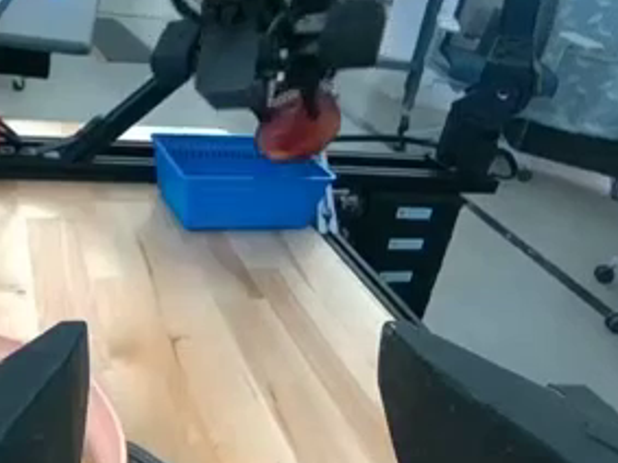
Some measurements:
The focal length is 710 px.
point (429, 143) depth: 941 mm.
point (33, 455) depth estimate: 73 mm.
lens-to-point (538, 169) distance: 4006 mm.
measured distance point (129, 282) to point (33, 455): 477 mm.
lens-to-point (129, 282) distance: 537 mm.
